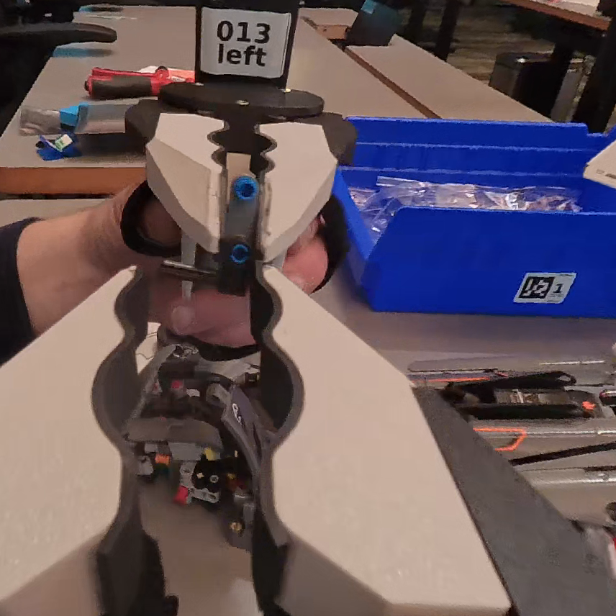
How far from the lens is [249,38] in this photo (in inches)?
10.45

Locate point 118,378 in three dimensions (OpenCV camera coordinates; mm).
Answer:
(-34, 12, 95)

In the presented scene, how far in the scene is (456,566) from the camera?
71 millimetres

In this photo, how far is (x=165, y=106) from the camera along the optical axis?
239 millimetres

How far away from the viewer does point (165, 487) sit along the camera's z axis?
1.080ft

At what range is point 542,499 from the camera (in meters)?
0.082

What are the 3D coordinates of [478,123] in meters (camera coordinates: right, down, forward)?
(0.156, -0.187, 0.640)

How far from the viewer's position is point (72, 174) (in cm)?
61.0

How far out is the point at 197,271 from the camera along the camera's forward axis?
6.09 inches

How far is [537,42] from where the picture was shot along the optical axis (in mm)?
5181

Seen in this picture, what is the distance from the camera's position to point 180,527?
0.310 meters
